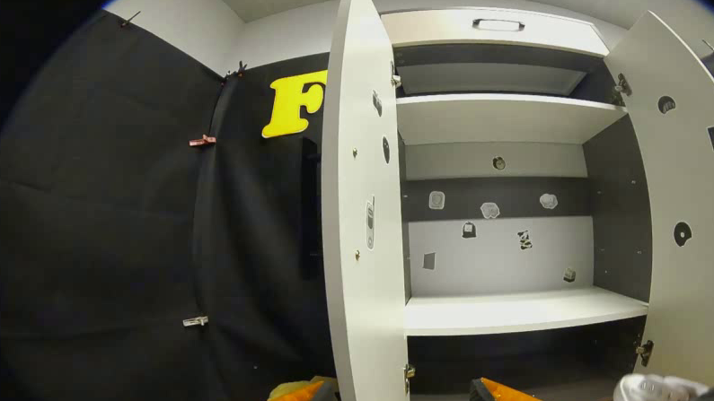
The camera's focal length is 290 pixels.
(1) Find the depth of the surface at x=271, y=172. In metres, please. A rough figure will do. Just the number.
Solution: 0.99
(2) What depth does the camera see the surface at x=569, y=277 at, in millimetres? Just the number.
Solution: 548
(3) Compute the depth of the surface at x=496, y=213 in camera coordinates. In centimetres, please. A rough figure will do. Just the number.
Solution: 64
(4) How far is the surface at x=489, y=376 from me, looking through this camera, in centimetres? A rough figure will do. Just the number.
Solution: 45
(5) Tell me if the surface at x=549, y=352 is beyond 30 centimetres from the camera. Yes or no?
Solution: yes
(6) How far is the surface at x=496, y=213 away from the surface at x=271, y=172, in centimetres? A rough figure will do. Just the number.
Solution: 74
